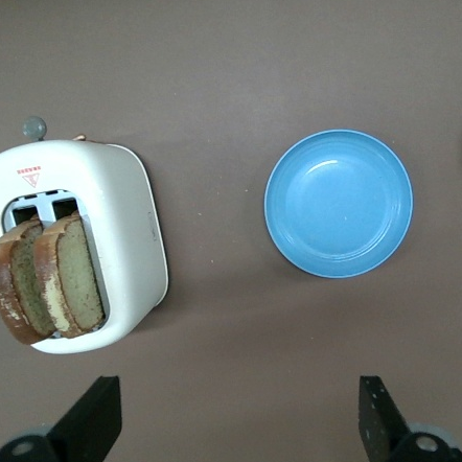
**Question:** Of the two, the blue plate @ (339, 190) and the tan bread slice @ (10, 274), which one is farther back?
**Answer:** The blue plate, it's more distant.

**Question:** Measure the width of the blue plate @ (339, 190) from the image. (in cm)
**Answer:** Somewhere near 19.8 centimetres.

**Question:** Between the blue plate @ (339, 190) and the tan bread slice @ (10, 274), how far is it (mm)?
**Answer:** About 394 millimetres, straight-line.

